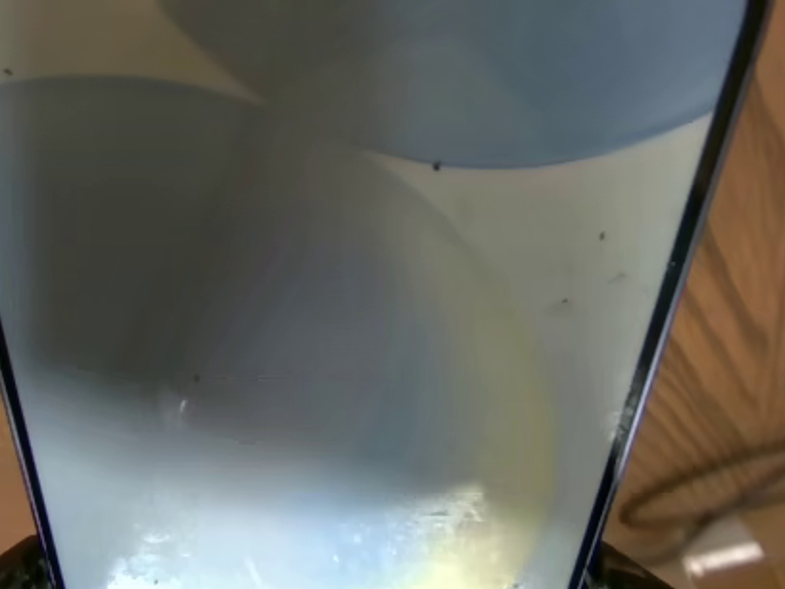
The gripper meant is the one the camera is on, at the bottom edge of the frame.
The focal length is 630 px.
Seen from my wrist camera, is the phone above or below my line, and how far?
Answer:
5.6 cm up.
